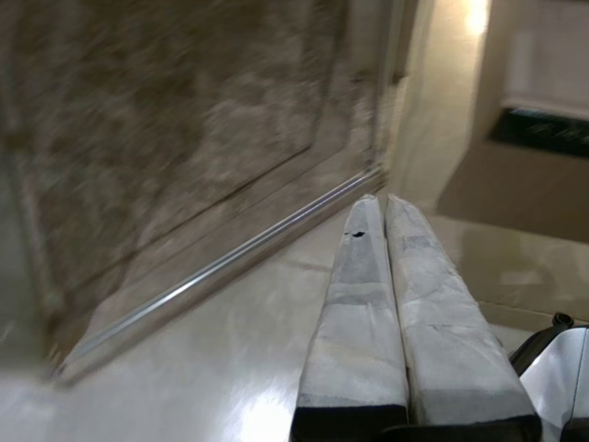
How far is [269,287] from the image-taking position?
0.77 meters

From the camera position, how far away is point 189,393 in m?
0.73

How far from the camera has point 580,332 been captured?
17.89 inches

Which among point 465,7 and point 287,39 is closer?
point 287,39

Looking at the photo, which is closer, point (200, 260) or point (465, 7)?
point (200, 260)

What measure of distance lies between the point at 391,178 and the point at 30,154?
0.54 metres

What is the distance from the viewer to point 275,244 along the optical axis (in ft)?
2.60

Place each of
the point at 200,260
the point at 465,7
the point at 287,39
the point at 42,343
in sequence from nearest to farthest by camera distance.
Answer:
1. the point at 287,39
2. the point at 42,343
3. the point at 200,260
4. the point at 465,7

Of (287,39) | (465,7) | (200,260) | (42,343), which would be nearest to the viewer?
(287,39)

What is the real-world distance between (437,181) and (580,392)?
1.393 feet

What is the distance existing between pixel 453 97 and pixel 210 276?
0.55 m

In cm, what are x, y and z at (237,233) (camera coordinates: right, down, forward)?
(-9.8, 2.3, 80.6)

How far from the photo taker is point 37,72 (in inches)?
18.82

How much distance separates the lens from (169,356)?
0.75m

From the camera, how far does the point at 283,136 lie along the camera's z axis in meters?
0.76

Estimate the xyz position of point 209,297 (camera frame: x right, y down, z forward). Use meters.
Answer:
(-0.141, 0.130, 0.777)

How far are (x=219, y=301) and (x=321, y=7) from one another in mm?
488

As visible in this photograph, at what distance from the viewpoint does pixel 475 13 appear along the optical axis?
887mm

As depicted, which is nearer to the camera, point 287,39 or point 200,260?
point 287,39

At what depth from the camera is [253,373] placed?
2.391 ft

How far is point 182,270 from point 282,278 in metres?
0.17

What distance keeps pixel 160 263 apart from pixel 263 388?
0.28m

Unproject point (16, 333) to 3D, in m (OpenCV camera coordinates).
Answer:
(-0.389, 0.159, 0.674)
